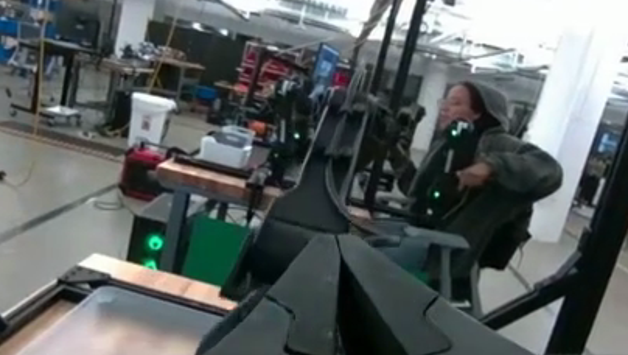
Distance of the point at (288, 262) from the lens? About 346 mm.
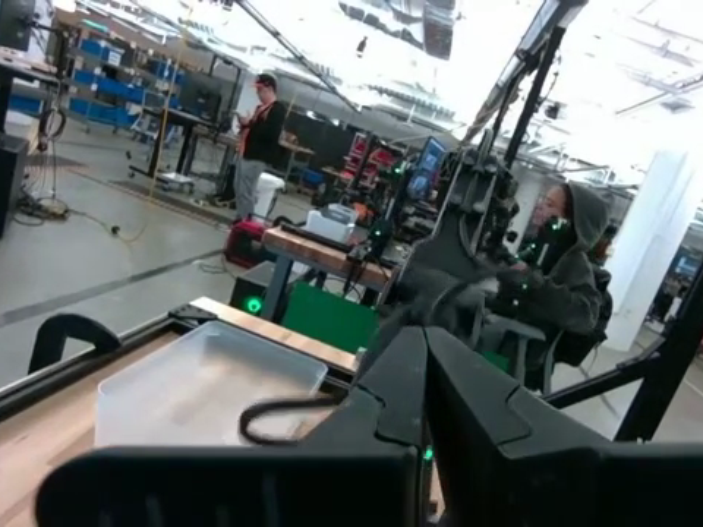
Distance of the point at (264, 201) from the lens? About 4758 mm.
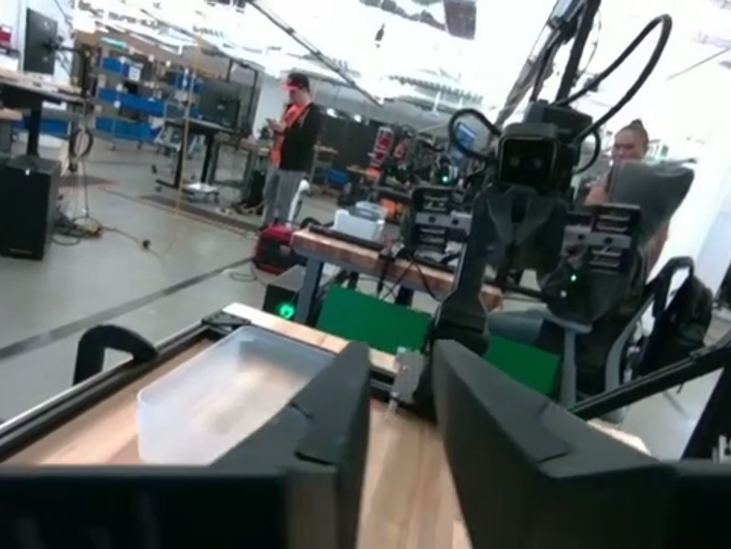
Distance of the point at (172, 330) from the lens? About 2671 mm.
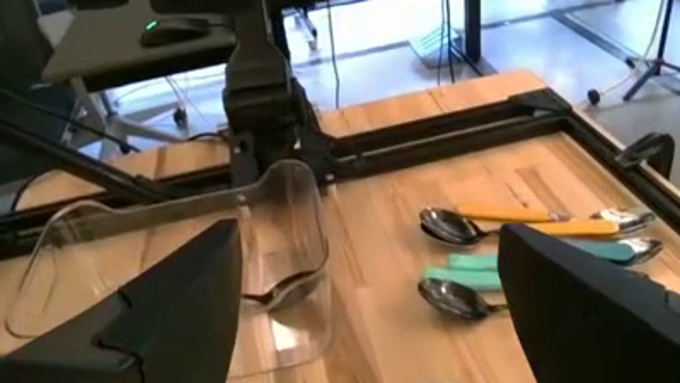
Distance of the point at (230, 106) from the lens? About 616 mm.
